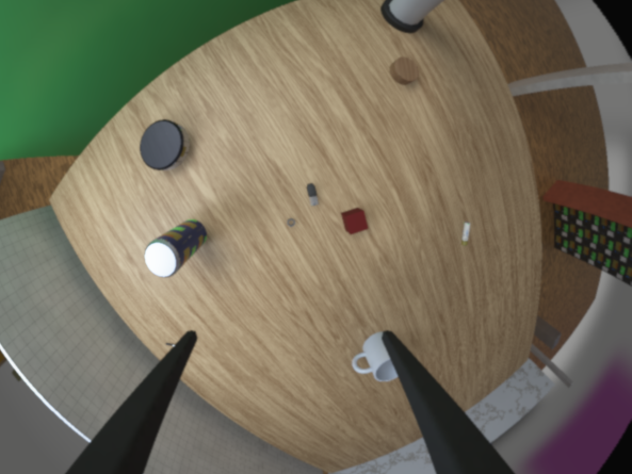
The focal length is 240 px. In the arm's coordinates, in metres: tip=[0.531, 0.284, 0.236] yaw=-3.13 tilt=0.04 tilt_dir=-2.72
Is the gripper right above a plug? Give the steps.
Plug: at (312, 194)
Going straight down, the gripper lands at: (282, 219)
Gap right in the image ≈ 0.050 m
Gap up in the image ≈ 0.043 m
Image right, in the arm's axes = (cos(yaw), sin(yaw)) = (cos(-3.13), sin(-3.13)) = (-1.000, -0.012)
Image up, in the arm's axes = (-sin(yaw), cos(yaw)) = (0.012, -1.000)
Move = gap right * image right + gap up * image up = 0.050 * (-1.000, -0.012) + 0.043 * (0.012, -1.000) = (-0.049, -0.044) m
Target = tip + move = (0.531, 0.284) + (-0.049, -0.044) = (0.482, 0.240) m
Distance to move = sqrt((-0.049)^2 + (-0.044)^2) = 0.066 m
Lined up (within 0.02 m)? 0.066 >= 0.02, so no
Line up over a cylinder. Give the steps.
Cylinder: at (404, 70)
Going straight down, the gripper lands at: (282, 219)
Gap right in the image ≈ 0.211 m
Gap up in the image ≈ 0.275 m
Image right, in the arm's axes = (cos(yaw), sin(yaw)) = (cos(-3.13), sin(-3.13)) = (-1.000, -0.012)
Image up, in the arm's axes = (-sin(yaw), cos(yaw)) = (0.012, -1.000)
Move = gap right * image right + gap up * image up = 0.211 * (-1.000, -0.012) + 0.275 * (0.012, -1.000) = (-0.208, -0.278) m
Target = tip + move = (0.531, 0.284) + (-0.208, -0.278) = (0.323, 0.006) m
Distance to move = sqrt((-0.208)^2 + (-0.278)^2) = 0.347 m
Lined up before moving (within 0.02 m)? 0.347 >= 0.02, so no
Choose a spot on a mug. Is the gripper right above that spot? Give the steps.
Mug: at (375, 359)
Going straight down, the gripper lands at: (282, 219)
Gap right in the image ≈ 0.184 m
Gap up in the image ≈ -0.274 m
Image right, in the arm's axes = (cos(yaw), sin(yaw)) = (cos(-3.13), sin(-3.13)) = (-1.000, -0.012)
Image up, in the arm's axes = (-sin(yaw), cos(yaw)) = (0.012, -1.000)
Move = gap right * image right + gap up * image up = 0.184 * (-1.000, -0.012) + (-0.274) * (0.012, -1.000) = (-0.187, 0.272) m
Target = tip + move = (0.531, 0.284) + (-0.187, 0.272) = (0.344, 0.556) m
Distance to move = sqrt((-0.187)^2 + 0.272^2) = 0.330 m
Lined up (within 0.02 m)? 0.330 >= 0.02, so no
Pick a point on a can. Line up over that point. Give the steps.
Can: at (175, 247)
Going straight down, the gripper lands at: (282, 219)
Gap right in the image ≈ -0.137 m
Gap up in the image ≈ -0.006 m
Image right, in the arm's axes = (cos(yaw), sin(yaw)) = (cos(-3.13), sin(-3.13)) = (-1.000, -0.012)
Image up, in the arm's axes = (-sin(yaw), cos(yaw)) = (0.012, -1.000)
Move = gap right * image right + gap up * image up = -0.137 * (-1.000, -0.012) + (-0.006) * (0.012, -1.000) = (0.137, 0.008) m
Target = tip + move = (0.531, 0.284) + (0.137, 0.008) = (0.668, 0.292) m
Distance to move = sqrt(0.137^2 + 0.008^2) = 0.137 m
Lined up before moving (within 0.02 m)? 0.137 >= 0.02, so no
